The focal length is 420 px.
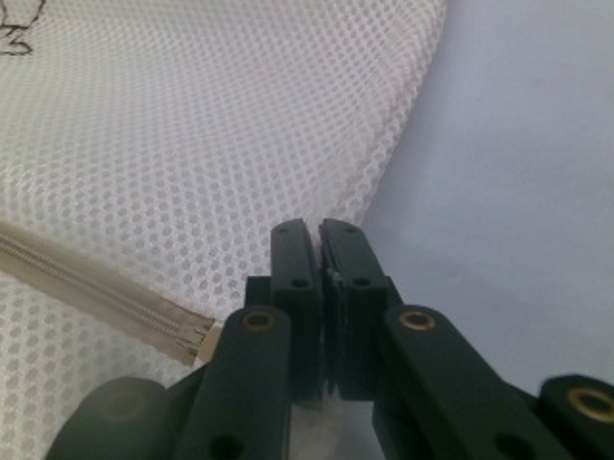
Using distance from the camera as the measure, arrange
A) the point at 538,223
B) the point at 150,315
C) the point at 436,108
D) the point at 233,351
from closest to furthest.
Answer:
the point at 233,351 → the point at 150,315 → the point at 538,223 → the point at 436,108

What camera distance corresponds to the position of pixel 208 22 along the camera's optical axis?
18.3 centimetres

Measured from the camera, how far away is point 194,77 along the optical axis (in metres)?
0.17

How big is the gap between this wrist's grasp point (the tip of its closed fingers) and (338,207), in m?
0.02

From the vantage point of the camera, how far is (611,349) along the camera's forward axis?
11.2cm

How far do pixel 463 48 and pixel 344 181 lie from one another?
0.09m

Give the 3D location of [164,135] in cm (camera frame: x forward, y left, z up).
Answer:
(15.9, 5.6, 3.7)

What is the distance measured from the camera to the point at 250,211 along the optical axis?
5.14 inches

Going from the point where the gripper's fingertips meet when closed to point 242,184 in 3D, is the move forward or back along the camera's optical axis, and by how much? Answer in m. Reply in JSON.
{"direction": "forward", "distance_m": 0.026}

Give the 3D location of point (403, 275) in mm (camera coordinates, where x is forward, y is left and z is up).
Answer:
(126, -28, -13)

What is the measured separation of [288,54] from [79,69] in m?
0.10

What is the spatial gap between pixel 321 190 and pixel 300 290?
0.06 metres

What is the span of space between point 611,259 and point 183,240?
0.405 feet

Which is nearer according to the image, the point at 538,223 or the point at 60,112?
the point at 538,223

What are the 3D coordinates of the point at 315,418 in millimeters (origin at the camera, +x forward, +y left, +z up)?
(87, -2, -40)

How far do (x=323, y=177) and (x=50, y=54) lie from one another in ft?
0.50

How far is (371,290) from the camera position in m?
0.08

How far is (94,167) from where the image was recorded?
0.15 meters

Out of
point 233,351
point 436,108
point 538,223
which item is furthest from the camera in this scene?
point 436,108

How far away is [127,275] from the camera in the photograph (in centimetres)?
11.6

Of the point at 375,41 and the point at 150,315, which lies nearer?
the point at 150,315

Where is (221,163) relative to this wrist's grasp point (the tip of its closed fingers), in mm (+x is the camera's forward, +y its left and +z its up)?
(34, 31, 30)

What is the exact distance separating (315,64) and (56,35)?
0.428 feet

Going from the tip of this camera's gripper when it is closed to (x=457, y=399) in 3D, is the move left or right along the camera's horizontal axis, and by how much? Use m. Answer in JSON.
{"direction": "right", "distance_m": 0.018}

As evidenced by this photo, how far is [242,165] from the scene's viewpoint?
14.5 centimetres

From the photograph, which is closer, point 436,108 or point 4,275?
point 4,275

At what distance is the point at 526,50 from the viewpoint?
0.17 meters
